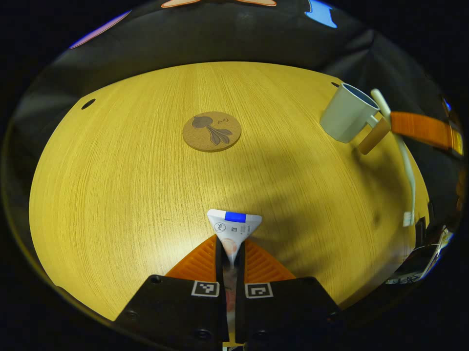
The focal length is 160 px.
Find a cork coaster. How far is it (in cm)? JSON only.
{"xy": [212, 129], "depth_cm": 20.8}
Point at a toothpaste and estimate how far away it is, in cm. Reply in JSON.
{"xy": [234, 225], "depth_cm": 12.9}
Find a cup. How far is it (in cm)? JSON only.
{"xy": [351, 110], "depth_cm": 15.4}
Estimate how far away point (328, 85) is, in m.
0.356
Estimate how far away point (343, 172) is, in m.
0.192
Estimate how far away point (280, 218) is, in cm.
15.9
